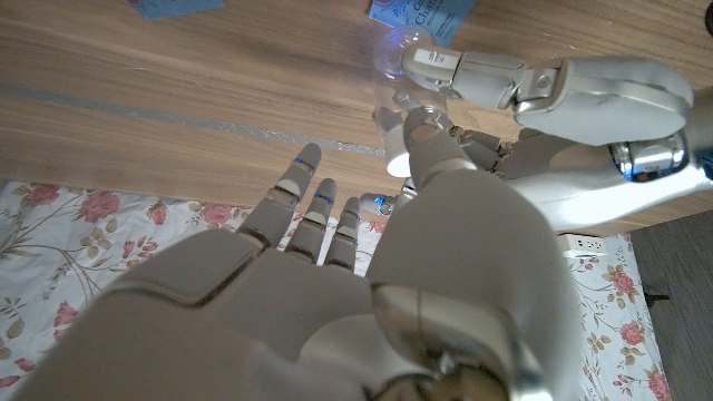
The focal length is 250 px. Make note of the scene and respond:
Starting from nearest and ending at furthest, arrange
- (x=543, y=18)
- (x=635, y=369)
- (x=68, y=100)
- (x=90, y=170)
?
(x=543, y=18)
(x=68, y=100)
(x=90, y=170)
(x=635, y=369)

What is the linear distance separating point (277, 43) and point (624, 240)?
106.8 centimetres

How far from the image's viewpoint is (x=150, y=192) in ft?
1.60

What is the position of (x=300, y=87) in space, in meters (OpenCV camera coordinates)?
(-0.066, -0.122, 0.268)

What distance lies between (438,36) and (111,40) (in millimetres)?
294

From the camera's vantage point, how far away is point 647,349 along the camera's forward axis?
677mm

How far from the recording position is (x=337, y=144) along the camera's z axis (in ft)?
1.16

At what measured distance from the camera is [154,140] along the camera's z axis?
1.140 ft

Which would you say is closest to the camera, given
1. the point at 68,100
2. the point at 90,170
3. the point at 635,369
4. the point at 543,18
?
the point at 543,18

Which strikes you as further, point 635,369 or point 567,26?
point 635,369

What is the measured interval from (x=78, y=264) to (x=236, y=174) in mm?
329

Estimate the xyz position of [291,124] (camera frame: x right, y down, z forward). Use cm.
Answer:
(-8.9, -10.1, 31.7)

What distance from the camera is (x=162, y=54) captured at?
0.770 ft

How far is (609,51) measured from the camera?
0.759 feet

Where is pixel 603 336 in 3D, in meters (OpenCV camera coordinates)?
(0.683, 0.333, 0.697)

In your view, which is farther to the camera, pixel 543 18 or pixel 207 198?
pixel 207 198

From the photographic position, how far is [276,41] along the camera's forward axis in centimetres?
22.5

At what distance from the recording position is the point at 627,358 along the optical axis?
676mm

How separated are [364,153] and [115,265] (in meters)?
0.50

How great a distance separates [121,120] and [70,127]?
0.257ft

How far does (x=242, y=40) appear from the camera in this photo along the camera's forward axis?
0.22 meters

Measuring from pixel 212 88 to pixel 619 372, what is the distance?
1086mm

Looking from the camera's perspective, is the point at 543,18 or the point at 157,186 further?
the point at 157,186
